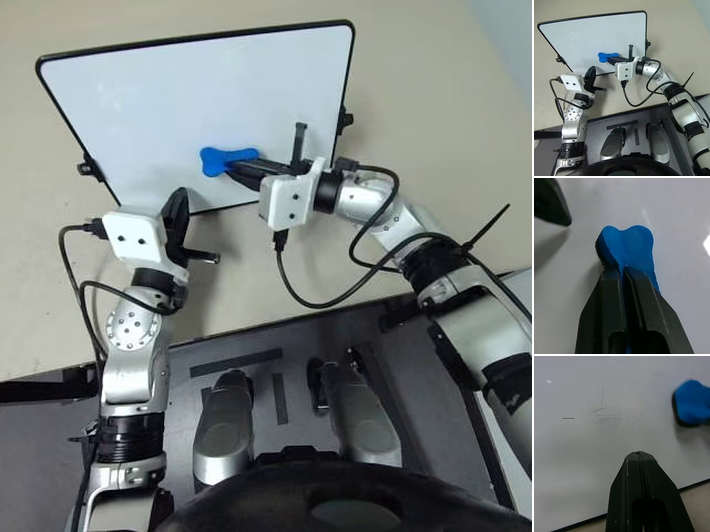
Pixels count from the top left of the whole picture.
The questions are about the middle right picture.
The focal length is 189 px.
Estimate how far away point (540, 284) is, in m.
0.131
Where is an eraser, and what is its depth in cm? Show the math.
Position in the image: (628, 248)
Opposite edges: (603, 263), (652, 257)
Size in pixels = √((652 − 603)² + (263 − 257)²) = 49 px
Real size ≈ 2.8 cm
Depth = focal length × real size ÷ size in pixels = 189 × 2.8 ÷ 49 = 10.8 cm
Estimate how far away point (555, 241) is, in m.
0.142
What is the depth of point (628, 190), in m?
0.140
